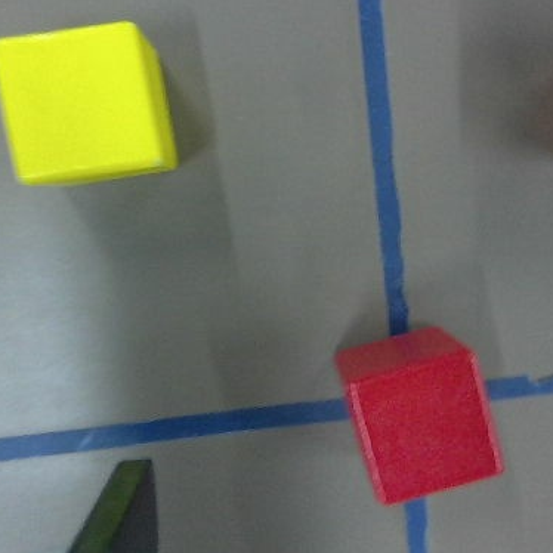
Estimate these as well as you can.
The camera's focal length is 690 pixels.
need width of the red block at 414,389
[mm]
About 49 mm.
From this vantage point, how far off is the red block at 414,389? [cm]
I'd estimate 24.6 cm.
